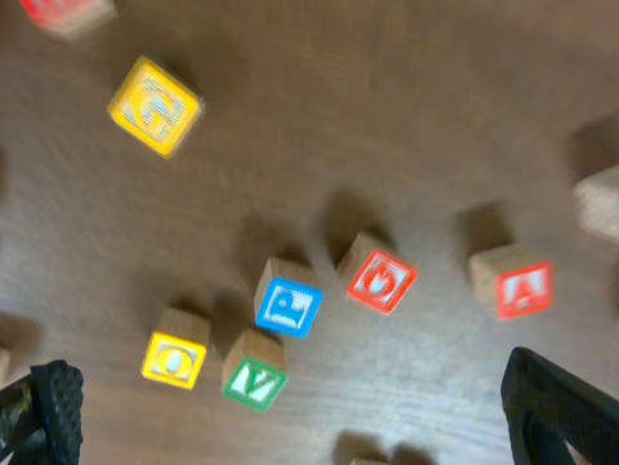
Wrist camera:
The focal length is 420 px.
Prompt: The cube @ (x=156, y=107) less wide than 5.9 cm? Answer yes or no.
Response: yes

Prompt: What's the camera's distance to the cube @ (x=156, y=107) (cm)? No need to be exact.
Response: Approximately 19 cm.

